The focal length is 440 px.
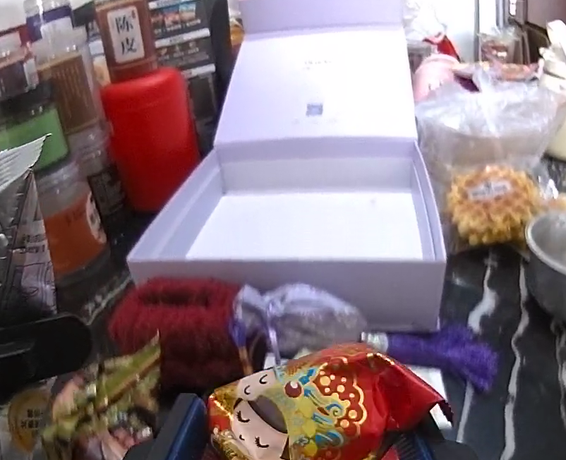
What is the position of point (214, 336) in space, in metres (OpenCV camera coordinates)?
(-0.039, 0.060, 0.242)

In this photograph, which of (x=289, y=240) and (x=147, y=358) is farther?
(x=289, y=240)

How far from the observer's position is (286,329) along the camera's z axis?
0.23 m

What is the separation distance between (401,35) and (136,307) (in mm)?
471

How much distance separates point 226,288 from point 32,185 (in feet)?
0.60

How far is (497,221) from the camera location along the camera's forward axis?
326 mm

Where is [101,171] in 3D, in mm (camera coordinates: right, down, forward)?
(-187, -65, 422)

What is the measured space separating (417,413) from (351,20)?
1.873 ft

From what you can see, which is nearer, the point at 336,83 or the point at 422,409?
the point at 422,409

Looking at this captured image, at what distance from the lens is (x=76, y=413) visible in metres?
0.19

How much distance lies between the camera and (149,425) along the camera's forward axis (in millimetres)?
214

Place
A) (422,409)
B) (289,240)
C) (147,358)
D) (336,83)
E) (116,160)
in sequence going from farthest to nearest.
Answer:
1. (336,83)
2. (116,160)
3. (289,240)
4. (147,358)
5. (422,409)

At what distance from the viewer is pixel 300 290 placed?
0.24 metres

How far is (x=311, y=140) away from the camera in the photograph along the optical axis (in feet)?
1.50

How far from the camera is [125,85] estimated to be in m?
0.42

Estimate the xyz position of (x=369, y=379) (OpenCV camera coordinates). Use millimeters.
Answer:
(20, 35, 96)

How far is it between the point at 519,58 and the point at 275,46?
0.56 m

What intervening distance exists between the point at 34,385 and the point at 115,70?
1.307 ft

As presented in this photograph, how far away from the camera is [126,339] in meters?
0.26

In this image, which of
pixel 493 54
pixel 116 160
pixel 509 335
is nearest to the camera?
pixel 509 335

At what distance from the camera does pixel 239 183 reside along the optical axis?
0.49 metres

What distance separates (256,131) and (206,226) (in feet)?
0.40

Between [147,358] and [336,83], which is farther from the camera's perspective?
[336,83]
